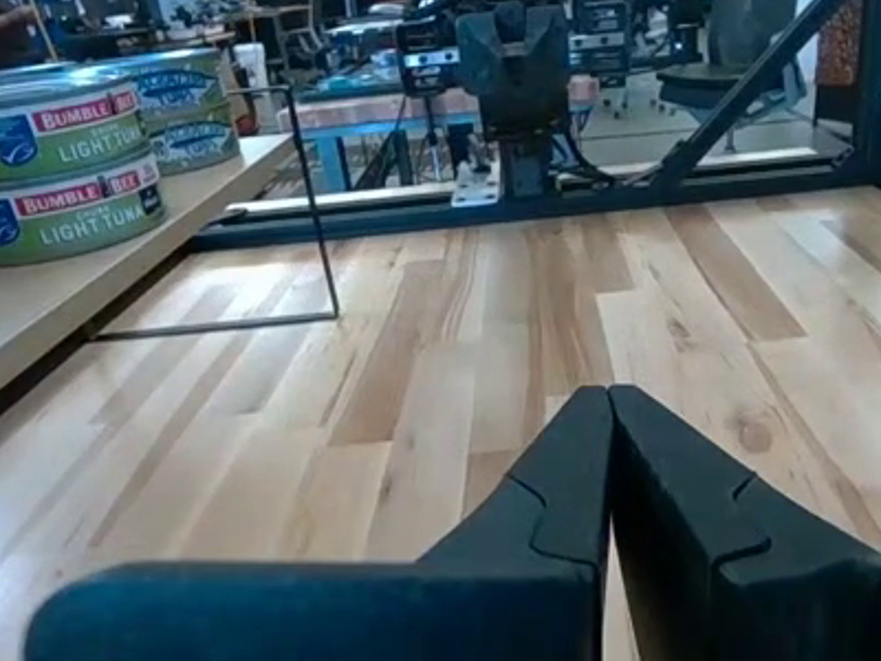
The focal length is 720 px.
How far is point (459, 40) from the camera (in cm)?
54.6
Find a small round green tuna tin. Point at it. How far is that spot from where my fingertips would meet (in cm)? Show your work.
Where the fingertips would meet: pixel (614, 422), depth: about 11.0 cm
Small round green tuna tin: pixel (18, 133), depth: about 26.6 cm
Forward = object depth - fingertip depth = 26.6 - 11.0 = 15.6 cm
Right of the fingertips: about -21.0 cm
Down from the fingertips: about -8.1 cm
Distance = sqrt(forward^2 + right^2 + down^2) = sqrt(15.6^2 + (-21.0)^2 + (-8.1)^2) = 27.4 cm
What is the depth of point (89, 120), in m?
0.28
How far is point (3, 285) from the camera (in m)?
0.27
